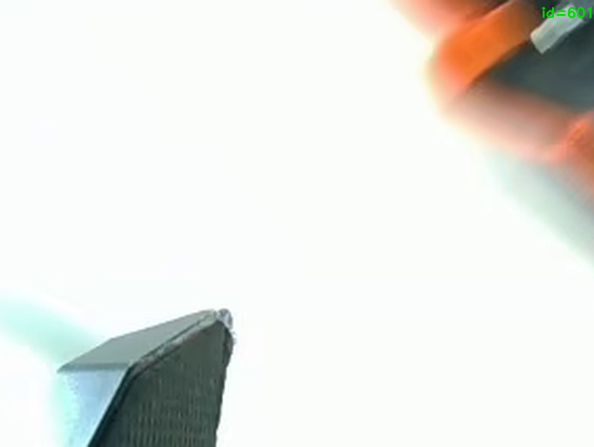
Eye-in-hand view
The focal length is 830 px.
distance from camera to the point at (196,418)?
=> ~9.2 cm
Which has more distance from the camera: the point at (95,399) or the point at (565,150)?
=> the point at (565,150)
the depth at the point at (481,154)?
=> ~17.6 cm
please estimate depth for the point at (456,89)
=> ~18.4 cm
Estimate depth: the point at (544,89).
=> ~17.4 cm
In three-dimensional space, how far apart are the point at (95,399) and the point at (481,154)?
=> ~12.2 cm
